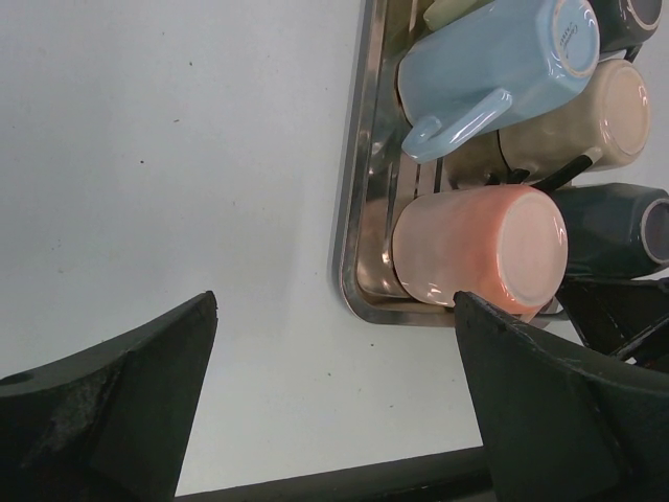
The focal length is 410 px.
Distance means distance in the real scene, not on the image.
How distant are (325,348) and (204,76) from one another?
0.188m

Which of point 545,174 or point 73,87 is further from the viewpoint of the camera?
point 545,174

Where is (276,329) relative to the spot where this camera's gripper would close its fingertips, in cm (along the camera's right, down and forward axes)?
(-3.8, 3.1, 11.5)

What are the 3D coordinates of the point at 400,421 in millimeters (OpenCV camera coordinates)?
(50, 132, 321)

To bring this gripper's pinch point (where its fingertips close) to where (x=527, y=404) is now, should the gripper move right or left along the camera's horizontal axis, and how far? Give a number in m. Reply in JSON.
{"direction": "right", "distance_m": 0.045}

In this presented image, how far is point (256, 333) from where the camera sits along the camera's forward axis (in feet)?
0.846

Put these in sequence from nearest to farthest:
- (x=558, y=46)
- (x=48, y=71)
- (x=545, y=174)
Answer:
(x=48, y=71) < (x=558, y=46) < (x=545, y=174)

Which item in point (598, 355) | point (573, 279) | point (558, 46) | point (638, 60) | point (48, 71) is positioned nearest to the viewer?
point (598, 355)

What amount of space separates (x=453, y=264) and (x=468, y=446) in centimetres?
20.3

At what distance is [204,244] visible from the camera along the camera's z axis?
240mm

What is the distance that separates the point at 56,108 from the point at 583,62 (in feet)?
0.951

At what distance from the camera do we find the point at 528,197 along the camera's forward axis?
0.824 feet

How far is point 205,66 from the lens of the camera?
0.775 feet

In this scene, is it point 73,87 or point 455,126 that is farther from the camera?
point 455,126

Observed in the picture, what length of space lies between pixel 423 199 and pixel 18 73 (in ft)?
0.810

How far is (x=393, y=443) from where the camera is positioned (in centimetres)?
31.8

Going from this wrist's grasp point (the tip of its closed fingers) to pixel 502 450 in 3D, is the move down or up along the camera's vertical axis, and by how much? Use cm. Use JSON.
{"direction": "down", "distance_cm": 3.4}

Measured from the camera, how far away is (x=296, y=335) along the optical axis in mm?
272

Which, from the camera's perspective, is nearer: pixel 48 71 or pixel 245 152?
pixel 48 71

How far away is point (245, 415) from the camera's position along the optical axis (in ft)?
0.839

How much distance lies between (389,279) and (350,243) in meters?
0.047

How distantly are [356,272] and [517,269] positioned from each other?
106 millimetres

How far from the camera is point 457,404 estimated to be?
1.158ft

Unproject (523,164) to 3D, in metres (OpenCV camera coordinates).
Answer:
(0.164, -0.079, 0.359)

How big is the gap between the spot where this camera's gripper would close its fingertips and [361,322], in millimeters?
153

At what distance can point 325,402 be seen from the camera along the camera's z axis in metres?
0.285

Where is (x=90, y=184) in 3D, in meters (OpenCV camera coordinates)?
(-0.128, -0.036, 0.209)
